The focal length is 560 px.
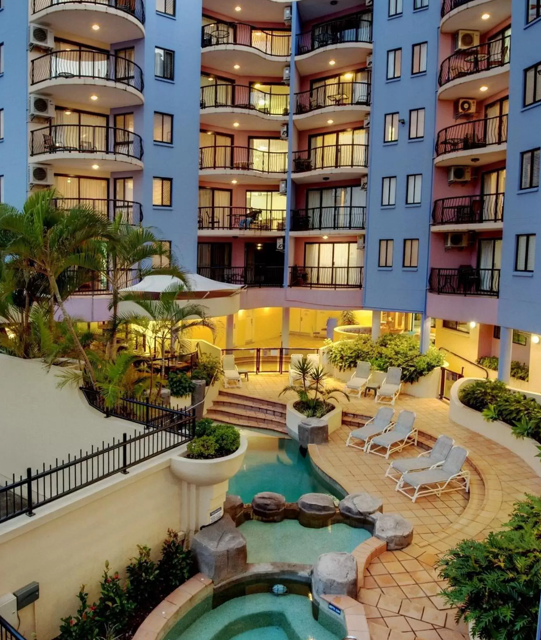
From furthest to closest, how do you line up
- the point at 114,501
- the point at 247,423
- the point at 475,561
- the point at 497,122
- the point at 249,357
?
the point at 249,357, the point at 497,122, the point at 247,423, the point at 114,501, the point at 475,561

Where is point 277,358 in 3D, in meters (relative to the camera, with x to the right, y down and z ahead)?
(0.31, 1.66, 23.55)

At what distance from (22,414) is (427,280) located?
50.1 feet

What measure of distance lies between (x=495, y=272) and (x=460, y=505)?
438 inches

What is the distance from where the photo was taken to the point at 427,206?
71.3 ft

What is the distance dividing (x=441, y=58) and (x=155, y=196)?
489 inches

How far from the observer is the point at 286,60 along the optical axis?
2539cm

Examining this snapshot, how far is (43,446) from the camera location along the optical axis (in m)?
12.0

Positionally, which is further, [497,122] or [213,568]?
[497,122]

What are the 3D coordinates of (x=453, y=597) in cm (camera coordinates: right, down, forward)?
(209, 316, 622)

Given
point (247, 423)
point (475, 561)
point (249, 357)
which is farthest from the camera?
point (249, 357)

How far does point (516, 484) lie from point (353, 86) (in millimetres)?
19043

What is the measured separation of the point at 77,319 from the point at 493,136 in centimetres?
1589

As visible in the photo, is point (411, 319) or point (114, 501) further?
point (411, 319)

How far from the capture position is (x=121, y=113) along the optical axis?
23355 millimetres

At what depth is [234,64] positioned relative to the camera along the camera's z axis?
2550 cm

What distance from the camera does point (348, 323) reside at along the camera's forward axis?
28.9 metres

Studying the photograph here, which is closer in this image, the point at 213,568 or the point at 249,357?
the point at 213,568

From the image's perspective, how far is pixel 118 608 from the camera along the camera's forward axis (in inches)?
287

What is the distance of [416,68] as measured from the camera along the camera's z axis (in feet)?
73.2

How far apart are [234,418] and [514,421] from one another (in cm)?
792

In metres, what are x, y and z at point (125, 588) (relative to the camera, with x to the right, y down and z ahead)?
(-2.14, 3.94, 8.00)

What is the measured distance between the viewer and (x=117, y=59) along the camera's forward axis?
2298 centimetres
